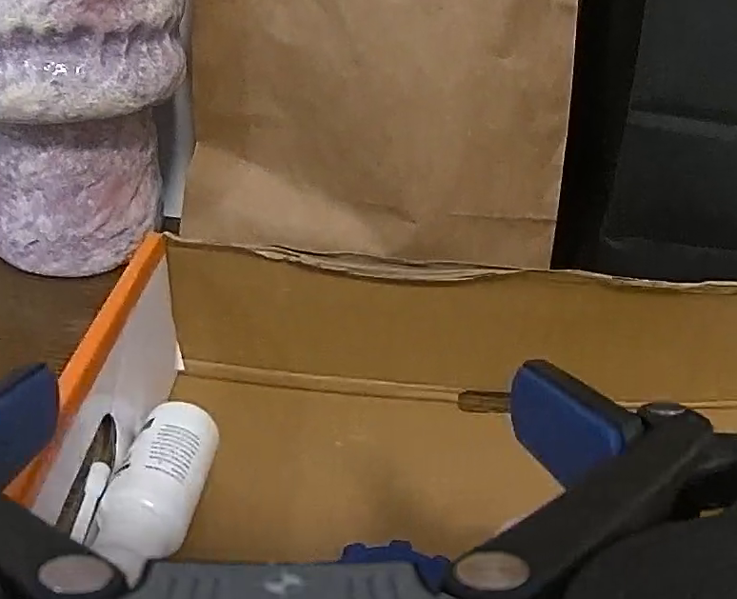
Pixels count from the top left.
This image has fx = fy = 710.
[request] At what distance from the camera does the spot at (x=589, y=223) appear?
1. 9.1 in 2. 13.6 in
[reply] 2. 13.6 in
[request] Along the viewing direction, how far away is the spot at (x=378, y=354)?
1. 25.2 in 2. 12.0 in
[reply] 2. 12.0 in
[request] How far away does the spot at (x=572, y=73) sit from the point where this was shot?
1. 7.4 in 2. 14.5 in
[reply] 2. 14.5 in
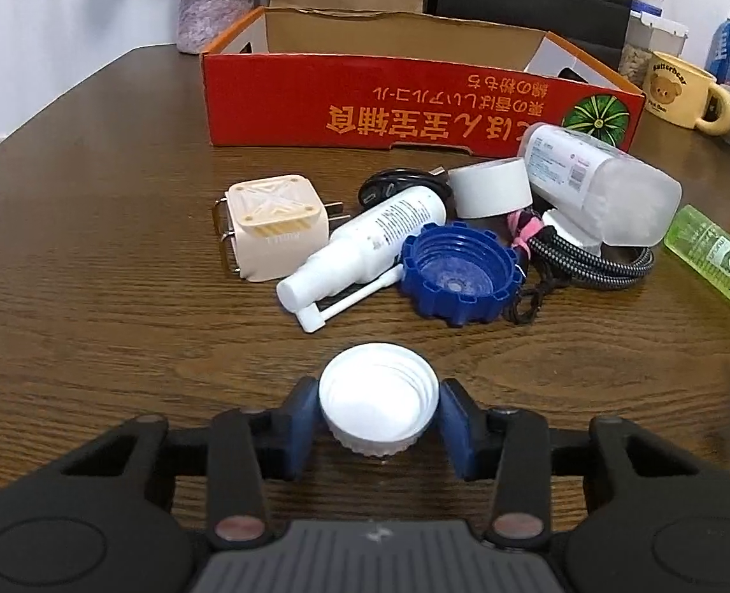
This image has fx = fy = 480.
[request] At what distance from the camera does the spot at (x=646, y=166) appear?
1. 13.0 in 2. 5.6 in 3. 8.6 in
[reply] 3. 8.6 in
[request] Along the viewing direction, how far away is the spot at (x=681, y=264)?
1. 35.4 in 2. 66.8 in 3. 9.9 in 4. 18.7 in
[reply] 3. 9.9 in
[request] How far away does the spot at (x=157, y=345) sit from the point where this was shot?
1. 7.4 in 2. 12.6 in 3. 21.5 in 4. 36.8 in
[reply] 1. 7.4 in
